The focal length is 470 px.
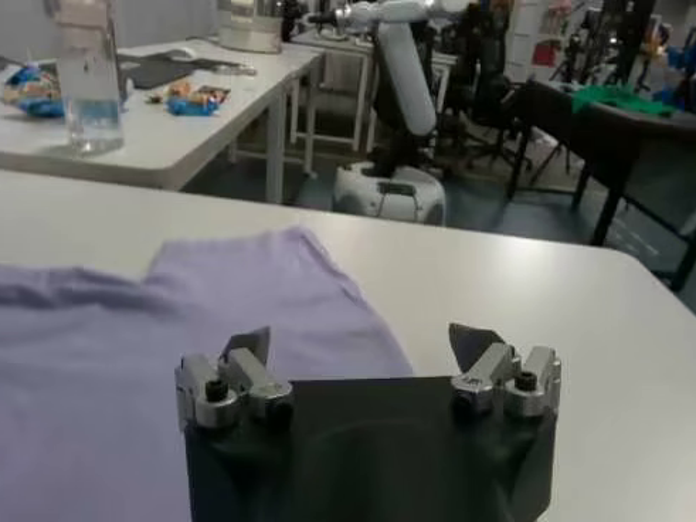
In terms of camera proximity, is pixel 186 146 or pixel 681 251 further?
pixel 681 251

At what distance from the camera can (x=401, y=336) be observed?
14.31 inches

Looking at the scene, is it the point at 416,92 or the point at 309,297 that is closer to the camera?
the point at 309,297

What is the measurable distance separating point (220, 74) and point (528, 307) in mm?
1262

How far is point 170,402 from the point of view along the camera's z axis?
0.28 m

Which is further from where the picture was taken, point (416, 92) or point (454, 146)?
point (454, 146)

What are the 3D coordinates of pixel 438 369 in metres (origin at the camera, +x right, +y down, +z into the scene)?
(0.066, 0.078, 0.334)

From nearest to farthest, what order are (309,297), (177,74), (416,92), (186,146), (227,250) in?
(309,297) → (227,250) → (186,146) → (177,74) → (416,92)

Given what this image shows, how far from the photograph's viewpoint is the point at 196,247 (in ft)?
1.48

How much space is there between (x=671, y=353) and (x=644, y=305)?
7.7 centimetres

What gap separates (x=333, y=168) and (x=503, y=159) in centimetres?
149.7

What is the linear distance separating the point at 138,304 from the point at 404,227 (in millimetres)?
301

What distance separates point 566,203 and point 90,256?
129.91 inches

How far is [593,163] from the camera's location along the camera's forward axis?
2.10m

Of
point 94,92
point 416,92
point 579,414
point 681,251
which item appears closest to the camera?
point 579,414

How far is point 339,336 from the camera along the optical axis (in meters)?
0.36

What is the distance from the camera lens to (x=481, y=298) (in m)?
0.43

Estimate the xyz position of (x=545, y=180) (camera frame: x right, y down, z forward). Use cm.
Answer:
(150.9, -61.2, 351.6)

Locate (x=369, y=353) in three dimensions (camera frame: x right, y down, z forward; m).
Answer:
(0.016, 0.067, 0.341)

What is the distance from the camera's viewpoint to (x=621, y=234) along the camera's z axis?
2.71 meters

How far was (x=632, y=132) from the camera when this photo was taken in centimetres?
180.8

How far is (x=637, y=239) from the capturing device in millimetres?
2665

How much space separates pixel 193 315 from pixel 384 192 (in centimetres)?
191.6
